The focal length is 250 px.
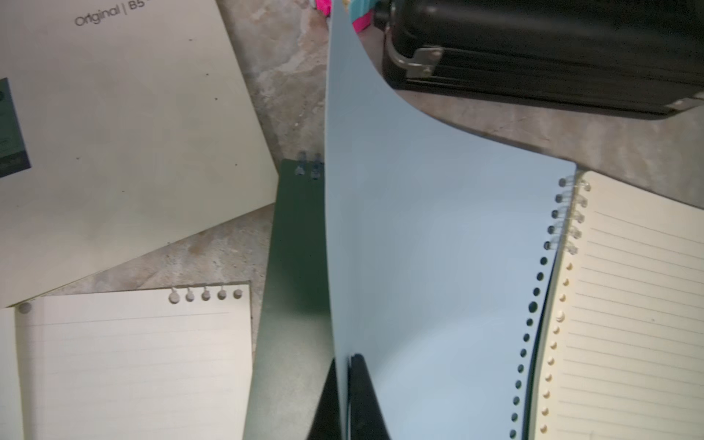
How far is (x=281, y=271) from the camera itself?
0.16 m

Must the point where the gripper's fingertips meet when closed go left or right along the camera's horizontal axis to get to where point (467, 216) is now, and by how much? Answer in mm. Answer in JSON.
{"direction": "right", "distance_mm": 79}

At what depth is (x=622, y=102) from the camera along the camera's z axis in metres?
0.16

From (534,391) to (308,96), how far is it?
0.24m

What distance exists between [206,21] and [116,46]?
0.06m

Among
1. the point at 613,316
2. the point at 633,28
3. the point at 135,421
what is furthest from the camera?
the point at 613,316

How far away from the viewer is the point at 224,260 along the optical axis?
0.513 feet

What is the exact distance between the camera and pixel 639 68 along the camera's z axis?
0.13 m

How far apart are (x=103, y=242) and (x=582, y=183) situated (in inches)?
12.56

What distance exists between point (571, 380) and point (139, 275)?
0.943 ft

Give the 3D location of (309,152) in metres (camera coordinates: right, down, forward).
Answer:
(-0.025, -0.045, 0.166)

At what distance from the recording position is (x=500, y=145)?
167 mm

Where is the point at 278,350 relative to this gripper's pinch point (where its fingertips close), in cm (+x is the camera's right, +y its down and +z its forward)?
(-4.3, 2.3, 5.9)

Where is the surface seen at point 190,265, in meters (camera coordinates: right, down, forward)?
(-0.099, 0.024, 0.155)

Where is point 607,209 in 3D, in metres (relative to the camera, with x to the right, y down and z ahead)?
(0.184, -0.011, 0.174)

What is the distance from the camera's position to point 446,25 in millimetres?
117

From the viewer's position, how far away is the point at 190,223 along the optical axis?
156mm

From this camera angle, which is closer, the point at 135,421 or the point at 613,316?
the point at 135,421

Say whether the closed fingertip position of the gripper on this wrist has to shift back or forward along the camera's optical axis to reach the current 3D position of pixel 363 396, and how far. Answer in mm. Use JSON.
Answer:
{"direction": "back", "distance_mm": 23}

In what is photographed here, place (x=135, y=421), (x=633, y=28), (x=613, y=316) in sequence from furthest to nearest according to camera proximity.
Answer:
(x=613, y=316) > (x=135, y=421) > (x=633, y=28)

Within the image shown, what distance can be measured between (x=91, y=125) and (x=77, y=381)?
0.15m

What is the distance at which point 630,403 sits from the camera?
0.548ft

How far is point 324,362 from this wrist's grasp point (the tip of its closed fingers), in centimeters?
6.9

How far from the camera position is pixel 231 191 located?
0.16 m

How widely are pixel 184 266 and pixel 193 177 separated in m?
0.05
